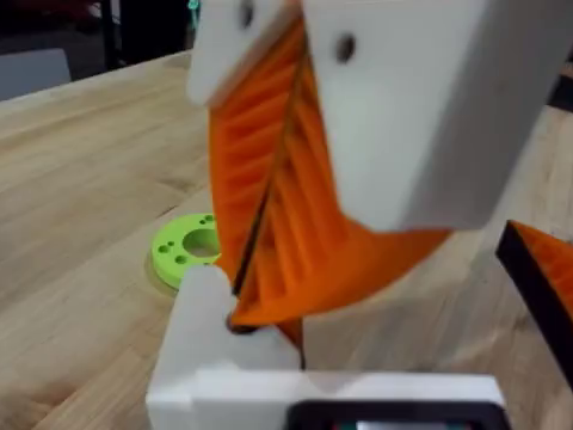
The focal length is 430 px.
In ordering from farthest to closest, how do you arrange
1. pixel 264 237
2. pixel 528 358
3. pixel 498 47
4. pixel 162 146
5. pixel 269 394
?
1. pixel 162 146
2. pixel 528 358
3. pixel 264 237
4. pixel 269 394
5. pixel 498 47

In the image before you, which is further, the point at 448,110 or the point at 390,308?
the point at 390,308

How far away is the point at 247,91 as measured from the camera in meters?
0.13

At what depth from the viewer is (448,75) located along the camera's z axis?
0.230 feet

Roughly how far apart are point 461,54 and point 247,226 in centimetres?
8.3

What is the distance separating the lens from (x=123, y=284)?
14.16 inches

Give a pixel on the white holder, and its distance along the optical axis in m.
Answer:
(215, 351), 0.107 m

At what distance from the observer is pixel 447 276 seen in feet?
1.38

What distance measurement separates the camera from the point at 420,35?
0.237ft

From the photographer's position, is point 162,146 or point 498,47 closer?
point 498,47

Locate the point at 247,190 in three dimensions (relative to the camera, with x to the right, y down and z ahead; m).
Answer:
(-0.012, -0.008, 0.134)

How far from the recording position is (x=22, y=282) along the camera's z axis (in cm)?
34.9

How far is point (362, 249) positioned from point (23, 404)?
277mm

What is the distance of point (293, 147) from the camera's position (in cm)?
11.3

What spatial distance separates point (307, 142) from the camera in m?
0.11

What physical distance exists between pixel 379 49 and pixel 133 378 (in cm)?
28.5

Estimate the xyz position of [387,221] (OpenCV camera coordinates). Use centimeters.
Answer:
(1.9, 0.1, 8.2)

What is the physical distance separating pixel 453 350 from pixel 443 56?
0.33 meters
